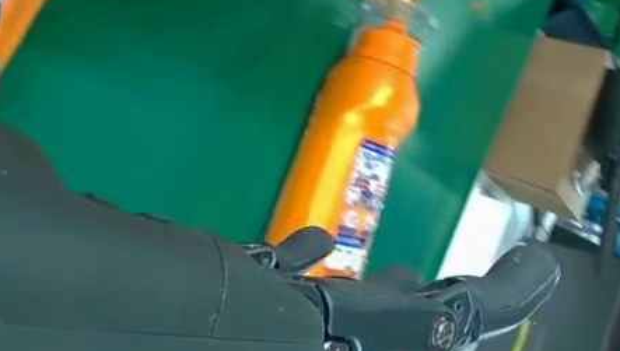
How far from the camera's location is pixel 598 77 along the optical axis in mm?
735

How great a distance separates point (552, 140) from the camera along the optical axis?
753 mm

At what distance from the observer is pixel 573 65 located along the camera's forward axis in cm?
75.9

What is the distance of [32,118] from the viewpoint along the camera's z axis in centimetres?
31.4

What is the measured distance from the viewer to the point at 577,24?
80.9 centimetres

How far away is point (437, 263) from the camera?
76.9cm

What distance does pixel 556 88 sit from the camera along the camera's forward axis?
2.509ft

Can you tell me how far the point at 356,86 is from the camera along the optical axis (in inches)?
17.28
